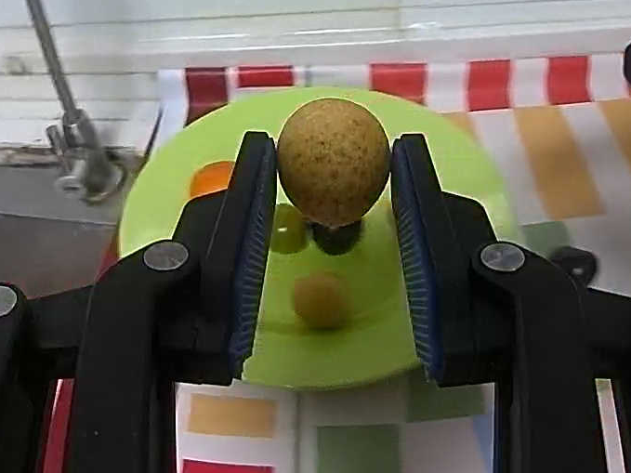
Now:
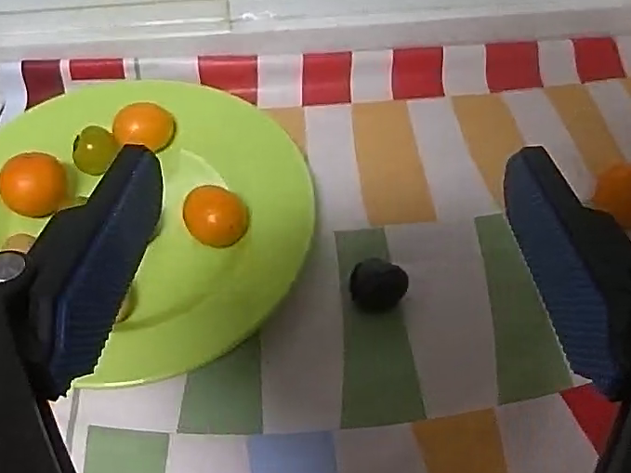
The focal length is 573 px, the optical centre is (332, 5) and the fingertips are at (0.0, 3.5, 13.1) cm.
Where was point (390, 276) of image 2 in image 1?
[588, 260]
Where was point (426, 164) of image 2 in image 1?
[588, 162]
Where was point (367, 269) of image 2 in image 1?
[562, 254]
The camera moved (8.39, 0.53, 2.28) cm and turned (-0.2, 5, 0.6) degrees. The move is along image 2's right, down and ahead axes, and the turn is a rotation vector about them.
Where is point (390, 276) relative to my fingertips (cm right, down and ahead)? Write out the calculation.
Match in image 1: (588, 260)
Lens distortion: too large to triangulate
Depth ≈ 24.5 cm
Right of the camera ≈ 2.7 cm
Down from the camera ≈ 12.6 cm
Offset = (right, down, depth) - fingertips = (2.7, 12.6, 24.5) - (0.0, 3.5, 13.1) = (2.7, 9.1, 11.4) cm
If I closed now, would that point be between the fingertips? no
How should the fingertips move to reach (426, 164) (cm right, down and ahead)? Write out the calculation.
Match in image 1: (588, 162)
Lens distortion: too large to triangulate
Depth ≈ 33.9 cm
Right of the camera ≈ 5.7 cm
Down from the camera ≈ 9.7 cm
Offset = (right, down, depth) - fingertips = (5.7, 9.7, 33.9) - (0.0, 3.5, 13.1) = (5.7, 6.2, 20.8) cm
If I closed now, would that point be between the fingertips? no
